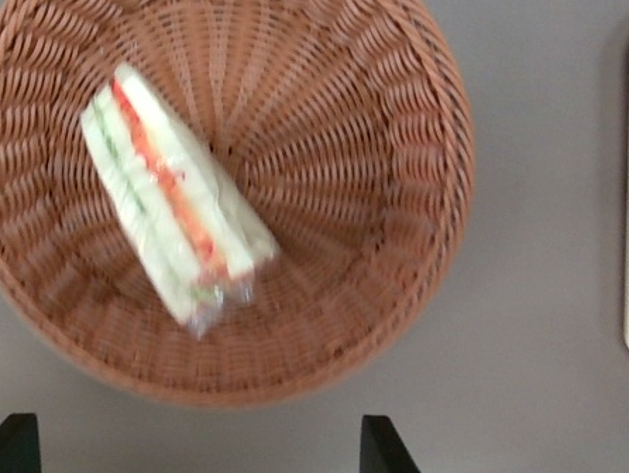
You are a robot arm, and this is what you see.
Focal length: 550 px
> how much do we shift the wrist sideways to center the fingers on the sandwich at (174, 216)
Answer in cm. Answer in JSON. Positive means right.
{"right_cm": -2.2}
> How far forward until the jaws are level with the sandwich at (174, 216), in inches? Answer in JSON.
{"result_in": 4.5}
